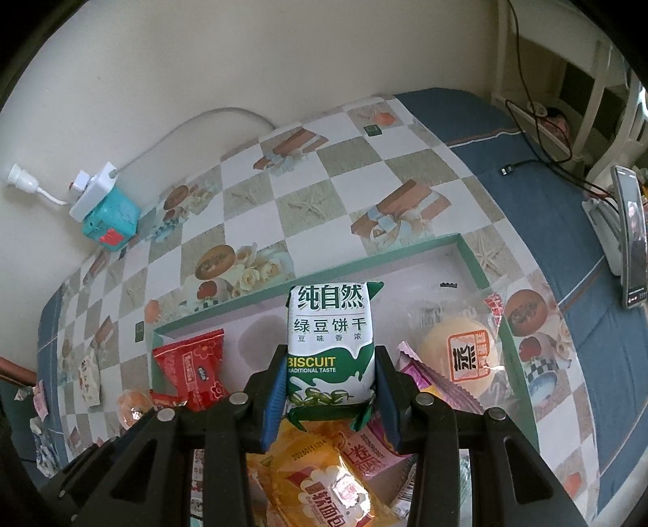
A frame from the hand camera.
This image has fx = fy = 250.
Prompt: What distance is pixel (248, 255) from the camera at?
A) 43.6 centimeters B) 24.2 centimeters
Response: B

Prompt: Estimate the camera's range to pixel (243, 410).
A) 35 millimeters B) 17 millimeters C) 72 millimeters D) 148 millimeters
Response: C

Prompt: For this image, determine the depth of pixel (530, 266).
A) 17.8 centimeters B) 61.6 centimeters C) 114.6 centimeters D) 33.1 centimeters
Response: A

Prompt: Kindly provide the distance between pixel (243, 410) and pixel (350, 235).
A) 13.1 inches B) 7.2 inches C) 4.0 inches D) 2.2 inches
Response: B

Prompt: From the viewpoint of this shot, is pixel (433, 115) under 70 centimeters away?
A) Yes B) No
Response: A

